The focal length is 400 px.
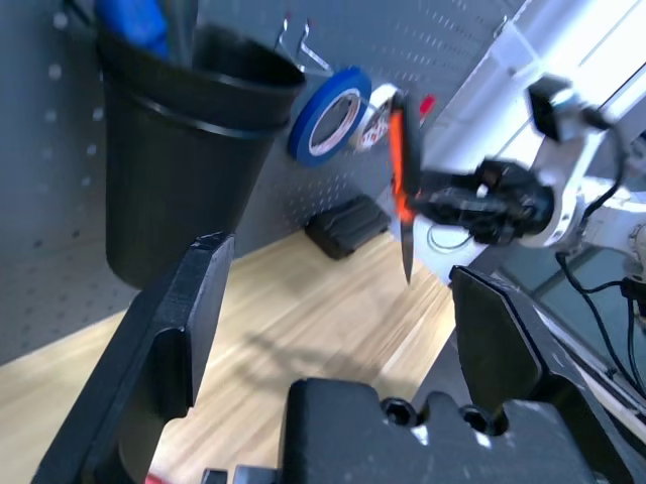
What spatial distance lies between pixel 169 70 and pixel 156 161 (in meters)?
0.039

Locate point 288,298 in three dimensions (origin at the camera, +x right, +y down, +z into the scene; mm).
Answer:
(-41, 72, 539)

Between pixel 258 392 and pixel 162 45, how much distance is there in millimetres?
354

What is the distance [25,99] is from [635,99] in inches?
34.30

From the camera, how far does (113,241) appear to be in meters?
0.195

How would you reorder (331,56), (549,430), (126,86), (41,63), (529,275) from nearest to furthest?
(549,430), (126,86), (41,63), (331,56), (529,275)

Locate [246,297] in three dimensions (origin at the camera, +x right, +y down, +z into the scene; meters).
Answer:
(-0.091, 0.066, 0.507)

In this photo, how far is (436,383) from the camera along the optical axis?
1449 millimetres

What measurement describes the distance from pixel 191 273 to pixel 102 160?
8.33 inches

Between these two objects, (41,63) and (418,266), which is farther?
(418,266)

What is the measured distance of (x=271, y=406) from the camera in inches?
16.24

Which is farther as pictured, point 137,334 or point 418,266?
point 418,266

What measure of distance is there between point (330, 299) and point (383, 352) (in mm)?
103

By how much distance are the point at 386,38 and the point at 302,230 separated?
32.2cm

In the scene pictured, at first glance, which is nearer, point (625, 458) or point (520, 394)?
point (625, 458)

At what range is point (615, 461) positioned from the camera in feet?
0.210

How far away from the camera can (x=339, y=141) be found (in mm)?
467

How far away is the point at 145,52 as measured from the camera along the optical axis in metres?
0.133

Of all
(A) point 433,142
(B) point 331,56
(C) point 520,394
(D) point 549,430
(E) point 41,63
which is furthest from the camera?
(A) point 433,142

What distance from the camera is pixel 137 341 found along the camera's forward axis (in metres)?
0.073

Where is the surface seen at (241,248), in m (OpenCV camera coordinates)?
(-0.101, 0.004, 0.528)

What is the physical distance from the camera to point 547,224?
1.192ft

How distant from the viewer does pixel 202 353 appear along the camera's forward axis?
0.091 meters
